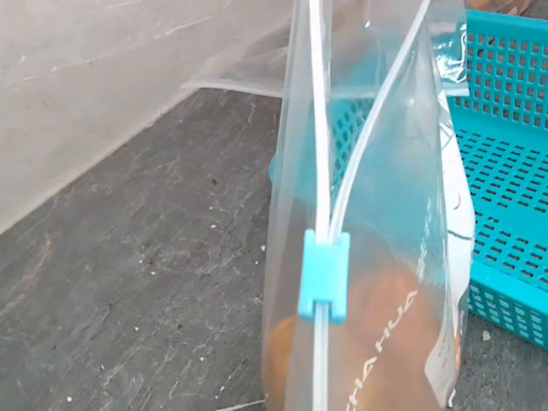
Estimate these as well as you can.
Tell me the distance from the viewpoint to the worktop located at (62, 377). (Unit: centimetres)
48.7 cm

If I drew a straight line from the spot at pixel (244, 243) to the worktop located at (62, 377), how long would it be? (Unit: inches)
7.5 in

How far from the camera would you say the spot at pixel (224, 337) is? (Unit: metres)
0.460 m

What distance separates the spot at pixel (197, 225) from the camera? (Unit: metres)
0.559 m

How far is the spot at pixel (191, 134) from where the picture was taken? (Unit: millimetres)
673 mm

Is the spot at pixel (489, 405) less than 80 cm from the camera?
yes

